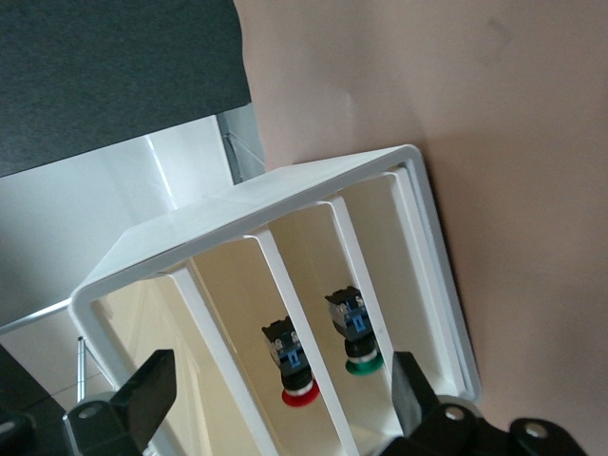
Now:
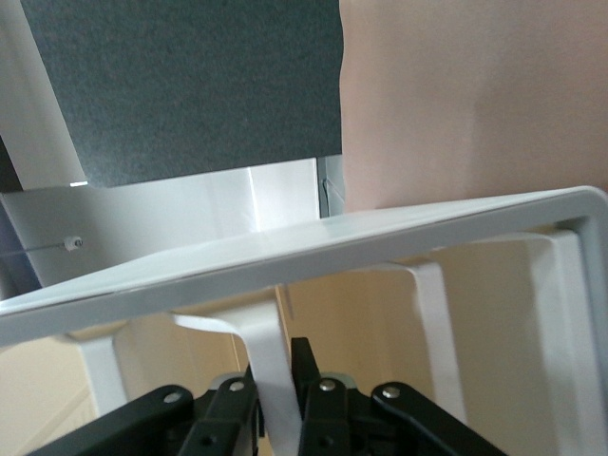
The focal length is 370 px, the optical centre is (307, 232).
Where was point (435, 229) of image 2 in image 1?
[338, 180]
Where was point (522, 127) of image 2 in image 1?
[377, 108]
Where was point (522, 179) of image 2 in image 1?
[382, 138]
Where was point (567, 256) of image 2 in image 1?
[404, 181]
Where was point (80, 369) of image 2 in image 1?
[134, 308]
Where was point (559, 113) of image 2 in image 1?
[393, 102]
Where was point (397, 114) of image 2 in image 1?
[299, 92]
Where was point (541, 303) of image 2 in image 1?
[398, 207]
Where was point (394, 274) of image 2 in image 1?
[321, 206]
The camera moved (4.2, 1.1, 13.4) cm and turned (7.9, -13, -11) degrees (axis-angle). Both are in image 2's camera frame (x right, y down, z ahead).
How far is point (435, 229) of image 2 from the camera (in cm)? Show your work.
In image 1: (338, 180)
Lens distortion: small
Without the rotation = (338, 180) rotated by (-7.9, 13, 11) degrees = (430, 245)
Shift in y = 245 − 229 = 16 px
Pixels from centre = 245 − 232 = 13 px
Depth = (focal length × move down − pixels from centre × move ahead) / shift = (370 × 1.1 − 13 × 13.4) / 16 = (407 − 174.2) / 16 = 232.8 / 16 = 14.6 cm
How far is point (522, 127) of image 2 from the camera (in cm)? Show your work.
In image 1: (377, 108)
Lens distortion: small
Without the rotation = (377, 108) rotated by (-7.9, 13, 11) degrees = (484, 179)
Shift in y = 179 − 127 = 52 px
Pixels from centre = 179 − 232 = -53 px
Depth = (focal length × move down − pixels from centre × move ahead) / shift = (370 × 1.1 − (-53) × 13.4) / 52 = (407 − (-710.2)) / 52 = 1117.2 / 52 = 21.5 cm
